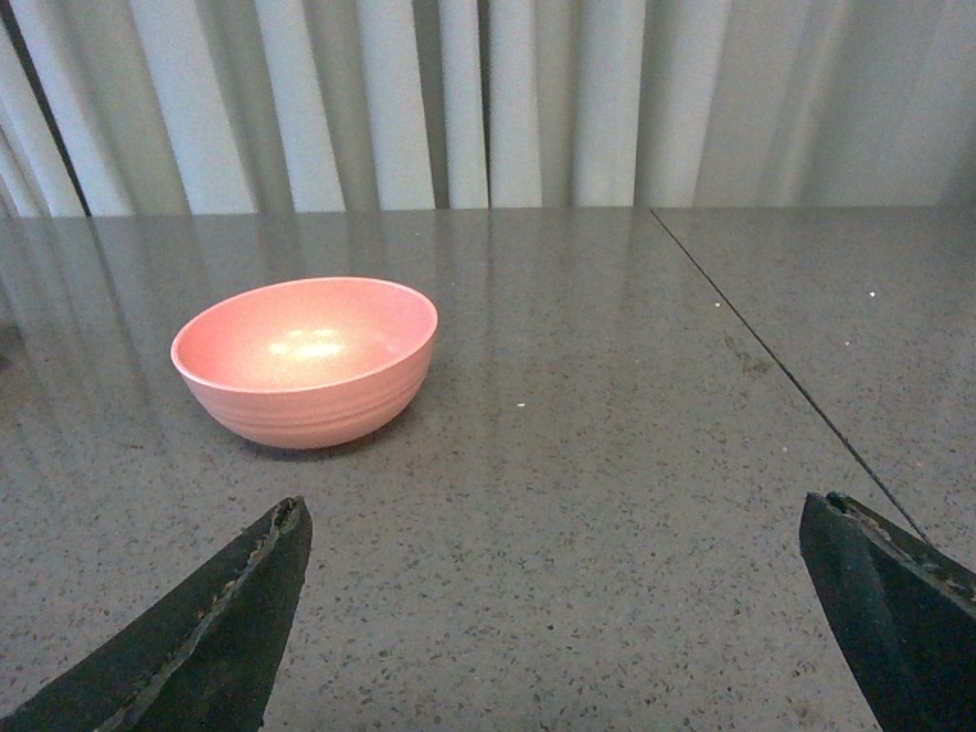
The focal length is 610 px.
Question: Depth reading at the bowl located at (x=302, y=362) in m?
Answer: The image puts the bowl at a depth of 0.386 m.

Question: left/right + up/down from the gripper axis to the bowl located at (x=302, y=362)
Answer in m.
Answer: Aligning the claw with the bowl located at (x=302, y=362) in the end effector's frame takes 0.127 m to the left and 0.117 m down.

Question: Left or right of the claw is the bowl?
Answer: With the gripper as reference, the bowl sits to the left.

